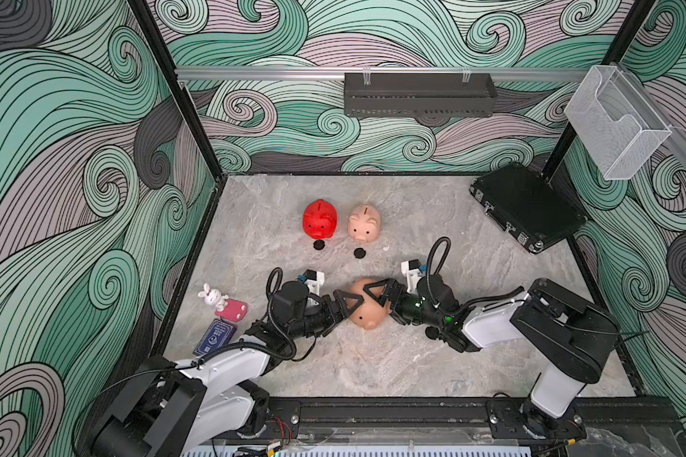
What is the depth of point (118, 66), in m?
0.79
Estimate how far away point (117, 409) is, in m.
0.43
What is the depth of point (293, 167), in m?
1.24
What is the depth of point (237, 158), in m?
1.24
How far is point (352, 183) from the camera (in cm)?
121.8
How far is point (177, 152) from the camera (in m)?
1.03
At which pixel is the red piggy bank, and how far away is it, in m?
(320, 218), 0.994 m
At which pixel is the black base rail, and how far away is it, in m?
(464, 419), 0.760 m
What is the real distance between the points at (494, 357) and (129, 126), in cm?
103.3
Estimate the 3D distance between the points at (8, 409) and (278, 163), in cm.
87.7
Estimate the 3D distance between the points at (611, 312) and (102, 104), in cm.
136.0
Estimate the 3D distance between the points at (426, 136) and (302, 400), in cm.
85.2
